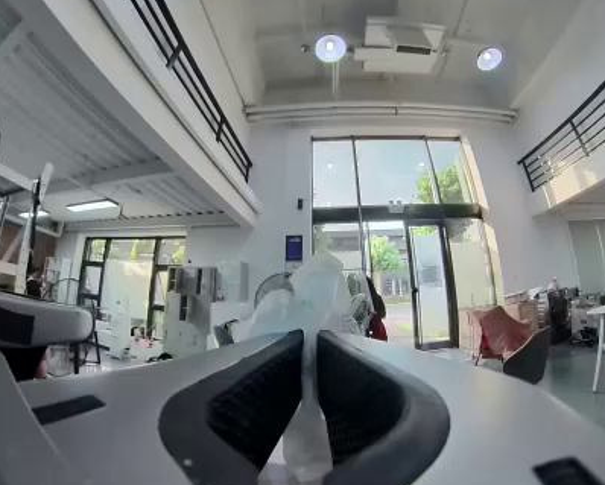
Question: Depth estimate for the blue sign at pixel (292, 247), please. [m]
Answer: 4.24 meters.

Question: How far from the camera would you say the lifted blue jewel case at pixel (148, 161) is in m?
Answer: I'd need a view that shows the lifted blue jewel case, and this one doesn't.

